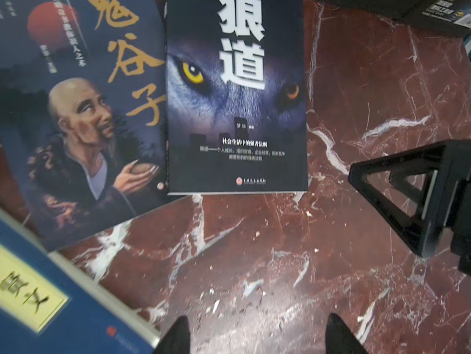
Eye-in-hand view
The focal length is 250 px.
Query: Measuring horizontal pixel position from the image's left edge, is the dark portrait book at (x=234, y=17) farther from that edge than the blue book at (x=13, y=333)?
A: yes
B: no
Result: A
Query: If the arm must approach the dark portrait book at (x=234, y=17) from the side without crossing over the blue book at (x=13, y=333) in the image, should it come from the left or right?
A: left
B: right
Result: B
